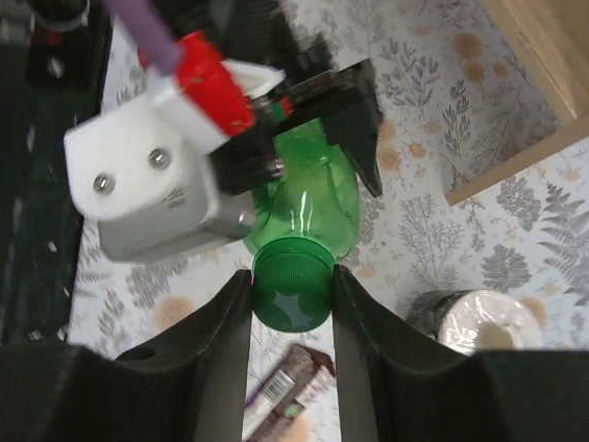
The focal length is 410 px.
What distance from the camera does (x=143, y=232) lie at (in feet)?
0.372

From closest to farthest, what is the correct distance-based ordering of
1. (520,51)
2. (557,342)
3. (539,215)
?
1. (520,51)
2. (557,342)
3. (539,215)

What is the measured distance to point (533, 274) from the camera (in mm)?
493

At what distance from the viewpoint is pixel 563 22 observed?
0.308 meters

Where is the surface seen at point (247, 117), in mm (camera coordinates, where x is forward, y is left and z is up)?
(91, 10, 23)

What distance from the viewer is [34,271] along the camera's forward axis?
17.37 inches

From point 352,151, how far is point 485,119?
41.2 cm

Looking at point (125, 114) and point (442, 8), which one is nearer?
point (125, 114)

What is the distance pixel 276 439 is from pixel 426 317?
0.647 ft

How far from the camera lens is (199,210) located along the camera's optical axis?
0.351 feet

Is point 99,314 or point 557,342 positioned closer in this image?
point 99,314

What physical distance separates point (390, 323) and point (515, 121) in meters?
0.540

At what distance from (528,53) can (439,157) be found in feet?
0.698

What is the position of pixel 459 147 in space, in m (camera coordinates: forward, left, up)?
(0.517, -0.209, 0.093)

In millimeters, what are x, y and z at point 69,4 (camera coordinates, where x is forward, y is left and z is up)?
(463, 256, 246)

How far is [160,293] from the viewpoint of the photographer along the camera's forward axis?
1.465ft

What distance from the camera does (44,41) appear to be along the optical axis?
482 mm

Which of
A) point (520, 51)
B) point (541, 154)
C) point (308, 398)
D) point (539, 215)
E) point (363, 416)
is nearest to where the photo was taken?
point (363, 416)

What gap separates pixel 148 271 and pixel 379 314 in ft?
1.304

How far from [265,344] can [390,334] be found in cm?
38.1

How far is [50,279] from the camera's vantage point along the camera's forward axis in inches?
17.38

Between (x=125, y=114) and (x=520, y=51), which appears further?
(x=520, y=51)

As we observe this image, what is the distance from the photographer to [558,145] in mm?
317
